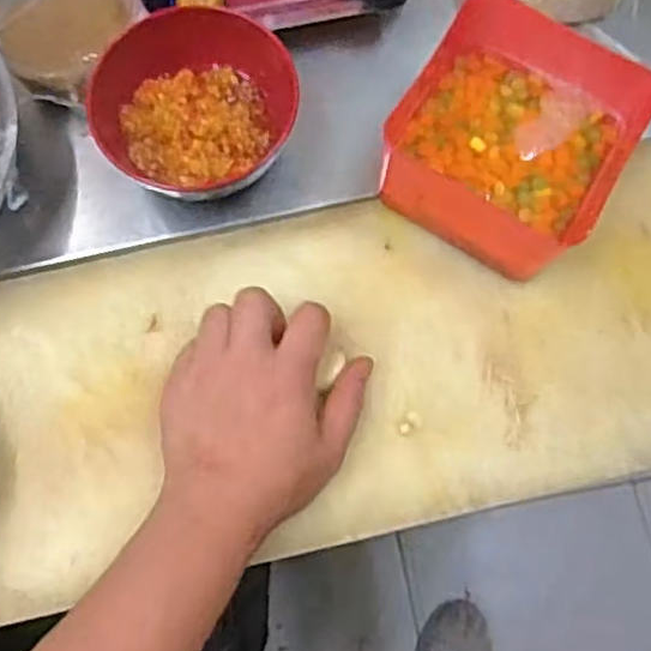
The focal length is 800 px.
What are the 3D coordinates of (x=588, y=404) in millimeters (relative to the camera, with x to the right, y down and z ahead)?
(156, 45, 490)

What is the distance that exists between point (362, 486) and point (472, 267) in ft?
0.498

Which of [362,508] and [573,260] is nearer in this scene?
[362,508]

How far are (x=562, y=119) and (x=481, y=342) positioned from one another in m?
0.146

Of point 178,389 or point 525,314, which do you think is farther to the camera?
point 525,314

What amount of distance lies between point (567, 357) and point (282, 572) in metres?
0.880

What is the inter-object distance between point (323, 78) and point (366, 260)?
0.132 meters

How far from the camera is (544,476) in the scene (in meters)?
0.481

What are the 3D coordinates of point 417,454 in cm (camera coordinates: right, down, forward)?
(5.3, 7.3, 47.9)

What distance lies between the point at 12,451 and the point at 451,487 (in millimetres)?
256

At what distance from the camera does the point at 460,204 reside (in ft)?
1.558

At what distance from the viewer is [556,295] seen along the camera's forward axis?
1.676 ft

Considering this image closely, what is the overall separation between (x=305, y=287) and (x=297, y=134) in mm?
103

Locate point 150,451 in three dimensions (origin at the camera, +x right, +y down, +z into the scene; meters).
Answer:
(-0.102, 0.071, 0.473)

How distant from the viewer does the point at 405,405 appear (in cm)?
48.6

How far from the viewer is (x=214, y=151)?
48.3 cm

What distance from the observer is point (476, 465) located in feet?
1.571

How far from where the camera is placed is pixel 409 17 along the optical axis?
55.3cm

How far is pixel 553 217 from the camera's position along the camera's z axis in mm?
477

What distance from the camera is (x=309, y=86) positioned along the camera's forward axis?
1.720ft
